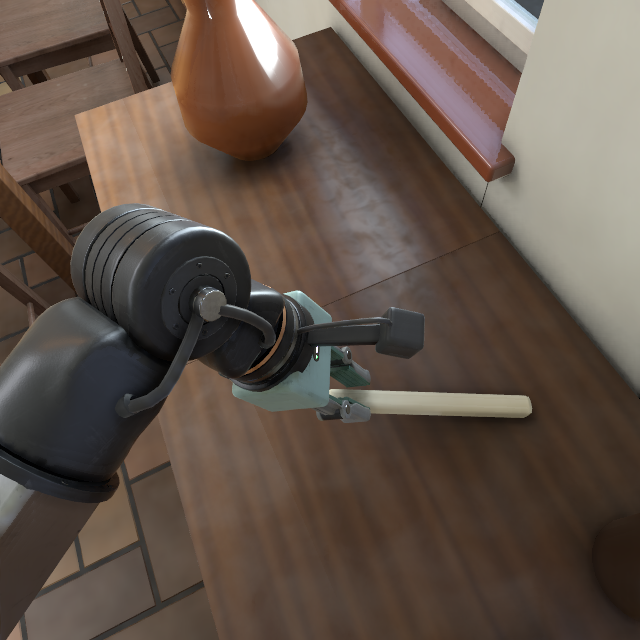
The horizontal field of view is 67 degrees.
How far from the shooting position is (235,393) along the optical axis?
1.057ft

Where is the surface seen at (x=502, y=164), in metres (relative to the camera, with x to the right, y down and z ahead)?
(0.195, -0.166, 0.513)

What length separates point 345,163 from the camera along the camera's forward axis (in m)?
0.662

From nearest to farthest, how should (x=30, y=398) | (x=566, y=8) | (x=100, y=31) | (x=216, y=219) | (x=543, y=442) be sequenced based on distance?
(x=30, y=398) < (x=566, y=8) < (x=543, y=442) < (x=216, y=219) < (x=100, y=31)

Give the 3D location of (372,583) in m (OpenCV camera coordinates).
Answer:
(0.046, 0.228, 0.417)

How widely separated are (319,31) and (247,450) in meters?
0.708

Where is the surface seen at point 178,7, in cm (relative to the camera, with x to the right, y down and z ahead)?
(-74.5, -164.5, 253.1)

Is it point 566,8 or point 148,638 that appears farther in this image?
point 148,638

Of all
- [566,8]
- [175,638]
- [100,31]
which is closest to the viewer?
[566,8]

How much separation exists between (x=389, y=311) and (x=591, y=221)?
0.279 meters

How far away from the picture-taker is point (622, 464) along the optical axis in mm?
446

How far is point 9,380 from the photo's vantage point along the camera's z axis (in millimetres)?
209

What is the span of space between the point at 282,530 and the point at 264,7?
1.205 metres

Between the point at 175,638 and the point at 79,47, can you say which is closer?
the point at 175,638

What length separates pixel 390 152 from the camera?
0.665 metres

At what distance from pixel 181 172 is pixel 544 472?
584 mm

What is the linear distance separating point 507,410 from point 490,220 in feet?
0.829

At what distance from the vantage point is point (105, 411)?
214mm

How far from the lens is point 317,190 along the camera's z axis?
642 millimetres

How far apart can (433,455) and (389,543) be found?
0.297 ft

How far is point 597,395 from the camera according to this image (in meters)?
0.479

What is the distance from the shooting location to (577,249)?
0.481 metres

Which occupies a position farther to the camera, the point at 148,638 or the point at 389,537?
the point at 148,638
